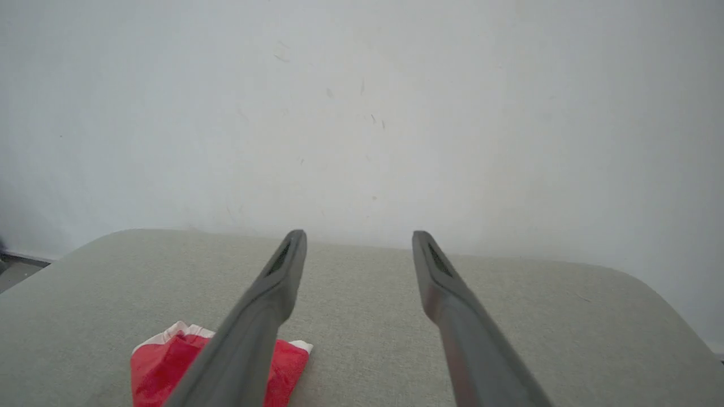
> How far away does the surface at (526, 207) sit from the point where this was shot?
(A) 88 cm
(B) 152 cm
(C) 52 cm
C
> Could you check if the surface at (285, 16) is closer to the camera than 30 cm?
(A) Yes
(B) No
B
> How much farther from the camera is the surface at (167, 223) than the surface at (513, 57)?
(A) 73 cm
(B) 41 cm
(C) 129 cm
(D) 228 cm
B
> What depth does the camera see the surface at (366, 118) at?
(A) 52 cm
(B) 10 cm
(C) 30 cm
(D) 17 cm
A
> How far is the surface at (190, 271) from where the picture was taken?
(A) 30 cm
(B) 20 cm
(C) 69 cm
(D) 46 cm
D
